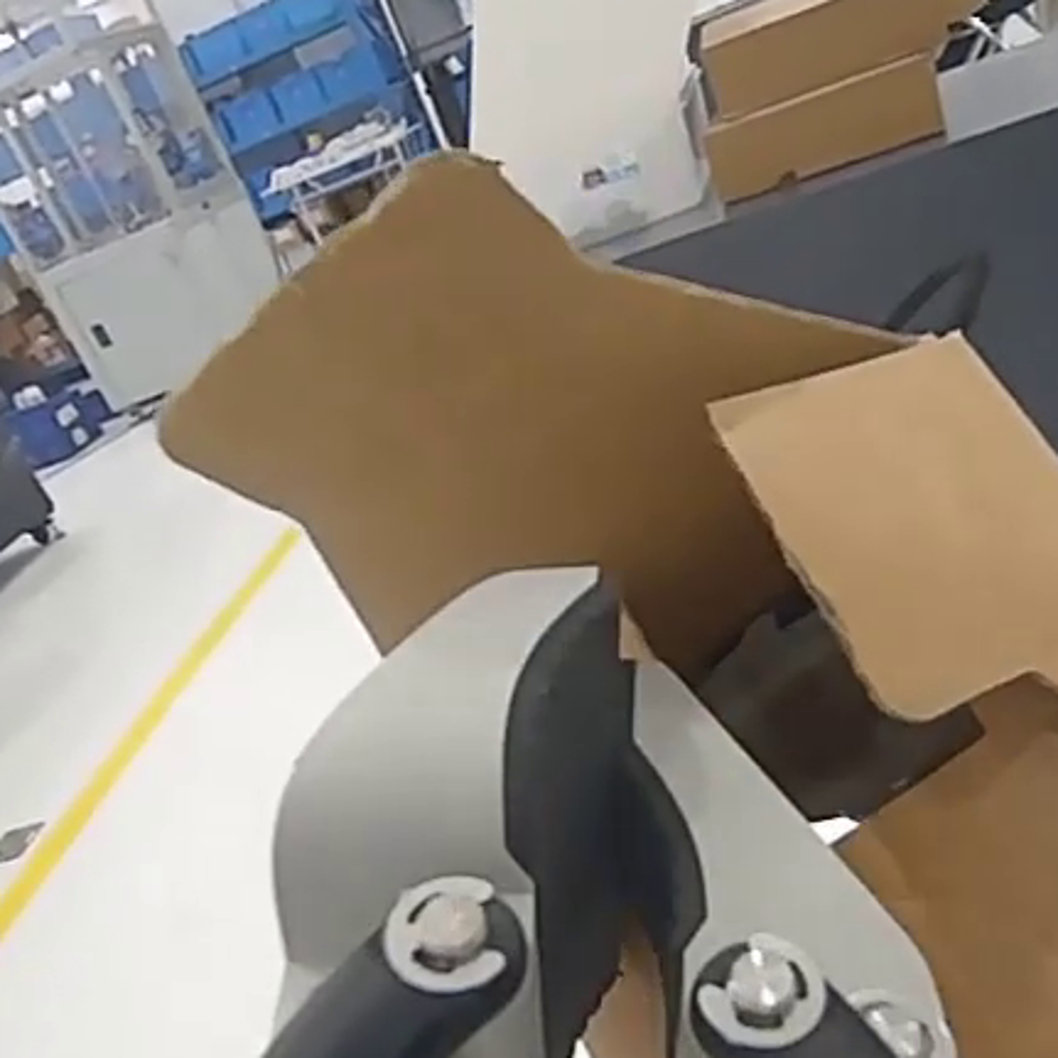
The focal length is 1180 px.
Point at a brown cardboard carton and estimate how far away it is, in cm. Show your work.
Position in the image: (889, 104)
Edges: (710, 167), (938, 91)
Size in pixels = sqrt((938 - 710)**2 + (167 - 91)**2) = 240 px
Actual size ~ 20.8 cm
Distance = focal length * actual size / size in pixels = 1180 * 20.8 / 240 = 102.3 cm
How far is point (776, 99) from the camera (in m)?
1.039
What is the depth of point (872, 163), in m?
1.009
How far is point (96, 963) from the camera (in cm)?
203.2
